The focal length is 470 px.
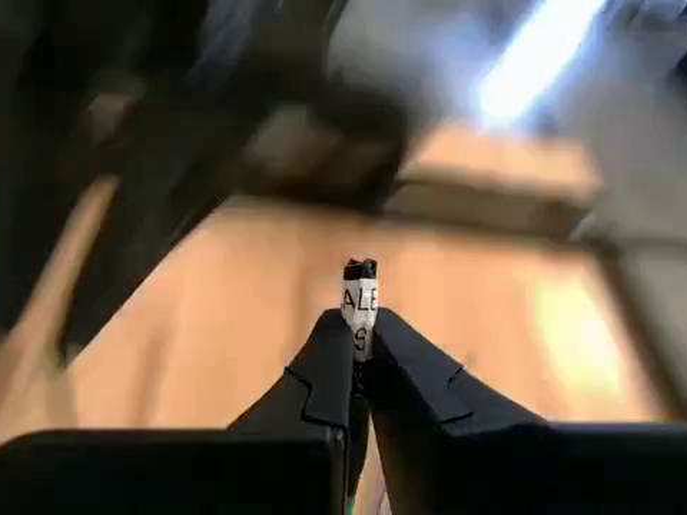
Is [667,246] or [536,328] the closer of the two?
[536,328]

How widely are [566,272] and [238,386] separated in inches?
12.89

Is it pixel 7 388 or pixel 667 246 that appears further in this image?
pixel 667 246

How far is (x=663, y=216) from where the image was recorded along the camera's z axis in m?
1.669

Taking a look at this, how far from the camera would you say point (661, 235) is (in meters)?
1.602

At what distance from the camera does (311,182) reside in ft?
1.446

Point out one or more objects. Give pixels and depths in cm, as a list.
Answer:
- small white printed tag (358,303): 9.5 cm

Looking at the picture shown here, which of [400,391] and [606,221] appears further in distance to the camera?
[606,221]

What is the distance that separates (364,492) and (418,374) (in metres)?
0.270

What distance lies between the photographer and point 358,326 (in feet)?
0.303

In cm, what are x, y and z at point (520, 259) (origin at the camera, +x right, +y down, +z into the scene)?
(17.1, 0.2, 45.6)

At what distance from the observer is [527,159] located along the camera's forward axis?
1.744 feet

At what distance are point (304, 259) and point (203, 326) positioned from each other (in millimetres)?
104

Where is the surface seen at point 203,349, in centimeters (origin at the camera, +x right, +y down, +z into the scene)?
(-10.4, 6.8, 34.1)

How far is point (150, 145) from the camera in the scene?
5.05 inches

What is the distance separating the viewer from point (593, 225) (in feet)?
1.576

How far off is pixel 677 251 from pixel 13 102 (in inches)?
74.38

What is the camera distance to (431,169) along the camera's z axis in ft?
1.591
